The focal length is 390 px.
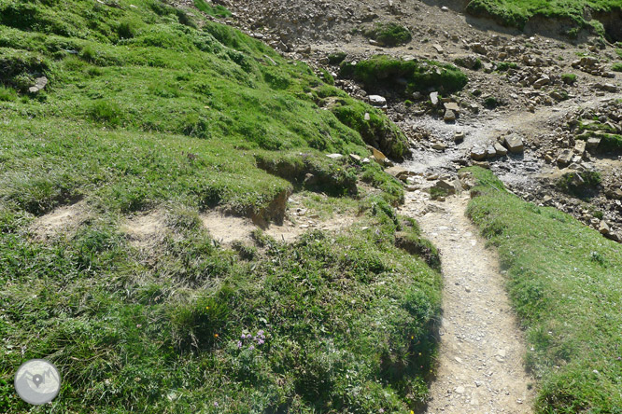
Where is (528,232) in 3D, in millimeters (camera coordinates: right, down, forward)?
(7659, 906, 13891)

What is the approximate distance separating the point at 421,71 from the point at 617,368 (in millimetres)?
28744

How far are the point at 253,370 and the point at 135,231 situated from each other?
3848 mm

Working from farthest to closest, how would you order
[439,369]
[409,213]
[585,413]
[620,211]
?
1. [620,211]
2. [409,213]
3. [439,369]
4. [585,413]

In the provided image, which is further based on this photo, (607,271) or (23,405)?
(607,271)

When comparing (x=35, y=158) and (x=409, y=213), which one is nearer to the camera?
(x=35, y=158)

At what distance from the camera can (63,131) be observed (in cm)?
1098

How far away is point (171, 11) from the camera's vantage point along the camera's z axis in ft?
82.7

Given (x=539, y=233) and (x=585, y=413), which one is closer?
(x=585, y=413)

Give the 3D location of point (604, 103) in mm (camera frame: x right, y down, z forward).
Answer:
(22679, -8040, 30406)

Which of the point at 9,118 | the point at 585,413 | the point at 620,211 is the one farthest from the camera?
the point at 620,211

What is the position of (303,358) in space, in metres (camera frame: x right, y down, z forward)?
(-0.13, 2.84, 7.37)

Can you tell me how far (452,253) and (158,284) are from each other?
33.2 feet

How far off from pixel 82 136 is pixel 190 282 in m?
6.13

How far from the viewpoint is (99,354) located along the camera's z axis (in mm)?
5727

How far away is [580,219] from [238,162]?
18777mm

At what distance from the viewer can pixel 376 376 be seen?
7734 mm

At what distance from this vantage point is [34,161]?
8.99 meters

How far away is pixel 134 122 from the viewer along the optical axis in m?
13.9

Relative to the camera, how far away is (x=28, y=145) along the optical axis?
9.57 metres

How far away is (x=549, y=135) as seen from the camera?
27406mm

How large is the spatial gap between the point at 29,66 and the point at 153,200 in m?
9.75

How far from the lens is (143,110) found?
48.0ft
